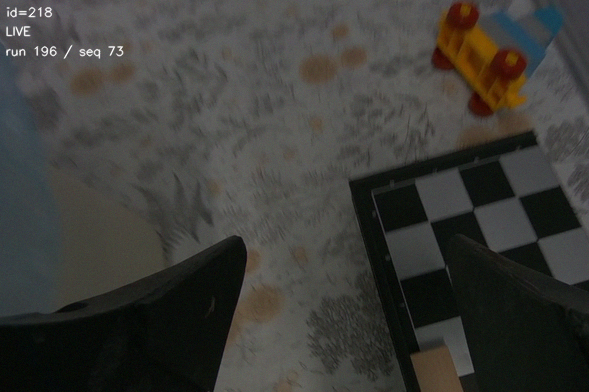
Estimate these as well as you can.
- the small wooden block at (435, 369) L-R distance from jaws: right 0.057 metres
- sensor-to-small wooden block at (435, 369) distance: 0.224 metres
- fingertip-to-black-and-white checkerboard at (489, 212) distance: 0.161 metres
